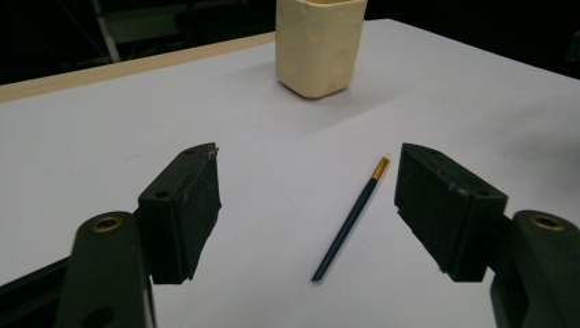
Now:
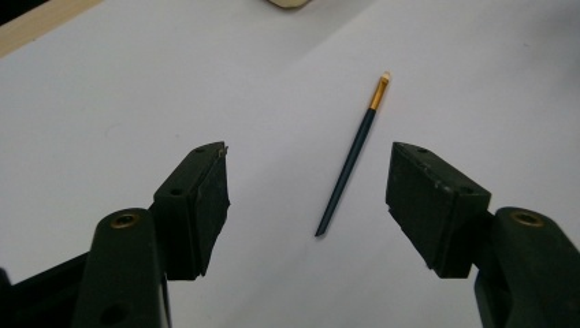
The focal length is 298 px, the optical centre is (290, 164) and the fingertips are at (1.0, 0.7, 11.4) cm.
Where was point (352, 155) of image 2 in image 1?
[354, 212]
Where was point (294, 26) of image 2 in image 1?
[311, 112]
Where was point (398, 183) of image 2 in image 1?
[409, 185]
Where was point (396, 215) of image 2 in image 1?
[406, 217]
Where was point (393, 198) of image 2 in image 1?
[403, 201]
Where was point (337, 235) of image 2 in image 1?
[334, 283]
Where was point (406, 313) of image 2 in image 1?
out of view
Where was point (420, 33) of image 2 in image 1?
[417, 131]
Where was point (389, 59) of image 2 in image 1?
[390, 146]
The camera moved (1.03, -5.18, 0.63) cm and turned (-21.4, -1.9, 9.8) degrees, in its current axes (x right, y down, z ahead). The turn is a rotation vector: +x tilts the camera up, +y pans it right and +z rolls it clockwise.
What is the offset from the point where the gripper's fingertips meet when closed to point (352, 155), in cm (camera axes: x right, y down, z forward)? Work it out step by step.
Match in image 1: (354, 212)
Lens distortion: small
With the camera's turn undone = (354, 212) rotated by (21.4, 1.9, -9.8) degrees = (363, 87)
Disparity in y = 87 - 155 = -68 px
Pixels from centre = 87 - 164 = -77 px
Depth = (focal length * move down - pixels from centre * move ahead) / disparity = (298 * (-5.18) - (-77) * 0.63) / (-68) = (-1543.64 - (-48.51)) / (-68) = -1495.13 / (-68) = 22.0 cm
Right of the camera = (x - centre x) * depth / focal length = (352 - 290) * 22.0 / 298 = 4.6 cm
Down from the camera = (y - centre y) * depth / focal length = (155 - 164) * 22.0 / 298 = -0.7 cm
From the fingertips = (right, down, depth) - fingertips = (4.6, -0.7, 22.0) - (1.0, 0.7, 11.4) = (3.6, -1.4, 10.6) cm
Between the fingers? no
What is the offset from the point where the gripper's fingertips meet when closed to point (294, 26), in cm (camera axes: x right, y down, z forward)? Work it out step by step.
Match in image 1: (311, 112)
Lens distortion: small
With the camera's turn undone = (311, 112) rotated by (21.4, 1.9, -9.8) degrees = (304, -21)
Disparity in y = -21 - 26 = -47 px
Pixels from centre = -21 - 164 = -185 px
Depth = (focal length * move down - pixels from centre * move ahead) / disparity = (298 * (-5.18) - (-185) * 0.63) / (-47) = (-1543.64 - (-116.55)) / (-47) = -1427.09 / (-47) = 30.4 cm
Right of the camera = (x - centre x) * depth / focal length = (294 - 290) * 30.4 / 298 = 0.4 cm
Down from the camera = (y - centre y) * depth / focal length = (26 - 164) * 30.4 / 298 = -14.1 cm
From the fingertips = (right, down, depth) - fingertips = (0.4, -14.1, 30.4) - (1.0, 0.7, 11.4) = (-0.6, -14.8, 19.0) cm
Between the fingers? no
